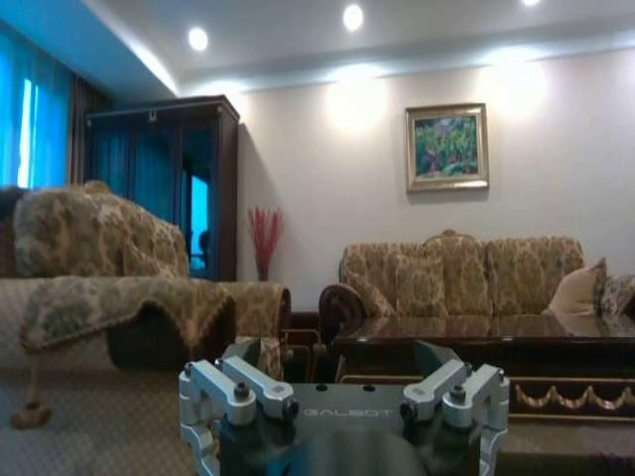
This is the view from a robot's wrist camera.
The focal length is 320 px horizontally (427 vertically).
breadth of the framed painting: 2.6 ft
